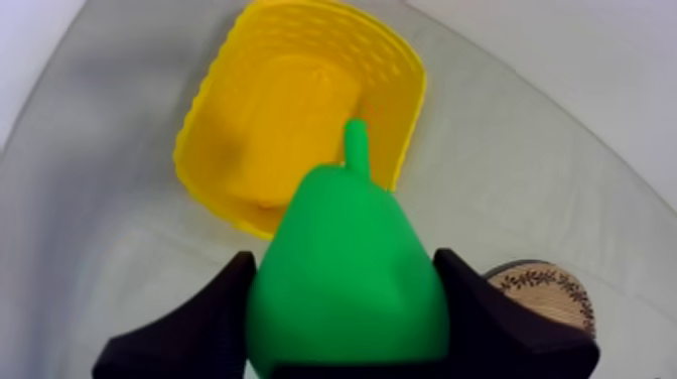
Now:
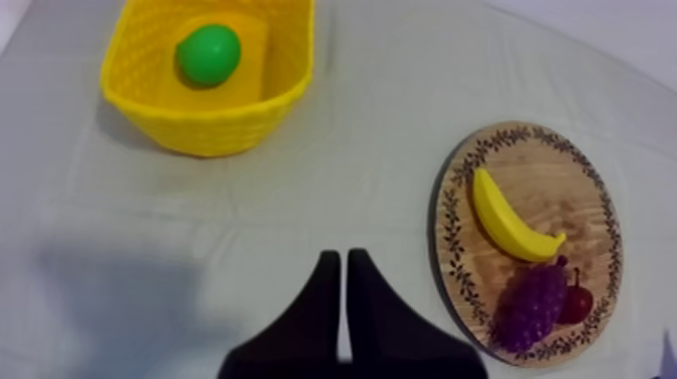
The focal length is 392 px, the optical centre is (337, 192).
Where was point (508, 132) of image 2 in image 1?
[537, 273]
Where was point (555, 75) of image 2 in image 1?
[610, 217]
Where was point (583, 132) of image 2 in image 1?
[605, 283]
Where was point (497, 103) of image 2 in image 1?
[543, 237]
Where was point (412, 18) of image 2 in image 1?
[507, 119]
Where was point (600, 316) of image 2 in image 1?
out of view
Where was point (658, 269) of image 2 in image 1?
out of view
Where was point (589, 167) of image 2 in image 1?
[591, 321]
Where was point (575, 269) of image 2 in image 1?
out of view
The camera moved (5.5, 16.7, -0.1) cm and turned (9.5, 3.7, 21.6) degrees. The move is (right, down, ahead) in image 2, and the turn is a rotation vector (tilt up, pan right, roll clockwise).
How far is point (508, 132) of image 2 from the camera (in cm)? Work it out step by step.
In image 1: (537, 273)
Lens distortion: too large to triangulate
Estimated depth ~ 48.5 cm
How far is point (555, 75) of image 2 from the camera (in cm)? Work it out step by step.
In image 1: (610, 217)
Lens distortion: too large to triangulate
Estimated depth ~ 57.1 cm
